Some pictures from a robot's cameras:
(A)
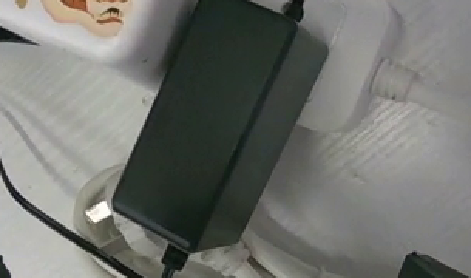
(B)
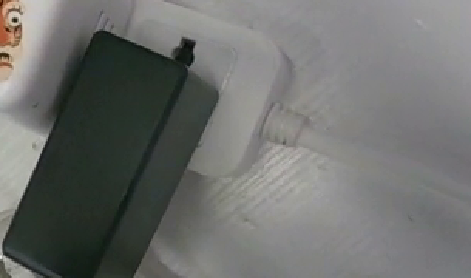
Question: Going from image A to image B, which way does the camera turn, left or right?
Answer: Right.

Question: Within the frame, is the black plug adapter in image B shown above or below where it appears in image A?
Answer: Below.

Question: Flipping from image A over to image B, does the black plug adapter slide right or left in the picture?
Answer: Left.

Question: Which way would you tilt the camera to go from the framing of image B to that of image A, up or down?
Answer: Down.

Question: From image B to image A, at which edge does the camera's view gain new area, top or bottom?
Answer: Bottom.

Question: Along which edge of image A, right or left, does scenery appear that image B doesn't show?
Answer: Left.

